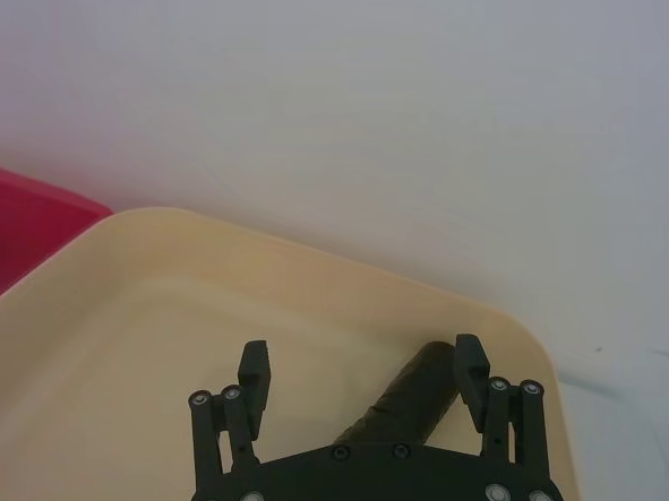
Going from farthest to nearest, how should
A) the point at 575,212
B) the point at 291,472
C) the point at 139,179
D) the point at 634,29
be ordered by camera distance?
the point at 139,179
the point at 575,212
the point at 634,29
the point at 291,472

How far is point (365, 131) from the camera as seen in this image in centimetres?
33.0

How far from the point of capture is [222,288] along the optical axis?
39.6cm

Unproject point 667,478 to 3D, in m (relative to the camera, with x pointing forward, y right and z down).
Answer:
(0.364, 0.277, 0.190)

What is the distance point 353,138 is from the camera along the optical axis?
0.335 meters

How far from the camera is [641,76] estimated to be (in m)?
0.270

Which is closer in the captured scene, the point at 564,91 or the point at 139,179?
the point at 564,91

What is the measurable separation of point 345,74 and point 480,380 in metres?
0.233

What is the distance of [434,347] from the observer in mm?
369

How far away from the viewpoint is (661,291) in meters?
0.352

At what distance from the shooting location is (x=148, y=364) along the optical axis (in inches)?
13.30

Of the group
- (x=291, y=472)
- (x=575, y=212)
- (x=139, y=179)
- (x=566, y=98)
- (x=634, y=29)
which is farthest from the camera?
(x=139, y=179)

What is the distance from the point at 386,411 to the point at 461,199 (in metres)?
0.167

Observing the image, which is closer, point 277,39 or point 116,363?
point 277,39

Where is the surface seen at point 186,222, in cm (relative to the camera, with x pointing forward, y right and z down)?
(36.6, -12.1, -2.3)

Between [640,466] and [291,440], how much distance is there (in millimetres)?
296

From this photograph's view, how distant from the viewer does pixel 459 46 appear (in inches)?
11.13

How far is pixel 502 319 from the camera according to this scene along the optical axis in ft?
1.150

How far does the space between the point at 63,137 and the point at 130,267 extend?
134mm

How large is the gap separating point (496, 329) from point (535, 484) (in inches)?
10.55

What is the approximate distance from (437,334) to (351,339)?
0.074m

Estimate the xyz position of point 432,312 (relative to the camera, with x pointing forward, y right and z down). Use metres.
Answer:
(0.363, 0.080, 0.051)
